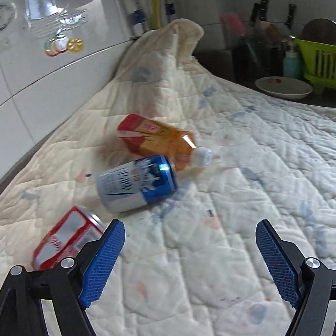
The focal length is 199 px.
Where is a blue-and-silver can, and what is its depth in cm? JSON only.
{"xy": [134, 184], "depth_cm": 25.4}
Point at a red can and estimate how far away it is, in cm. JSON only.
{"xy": [66, 239], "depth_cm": 19.0}
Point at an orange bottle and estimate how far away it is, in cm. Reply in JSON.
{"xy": [160, 142], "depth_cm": 31.1}
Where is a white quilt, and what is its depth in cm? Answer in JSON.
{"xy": [221, 187], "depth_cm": 29.3}
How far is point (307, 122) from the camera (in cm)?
38.7
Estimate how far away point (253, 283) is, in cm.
17.9
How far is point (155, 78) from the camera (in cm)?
39.7
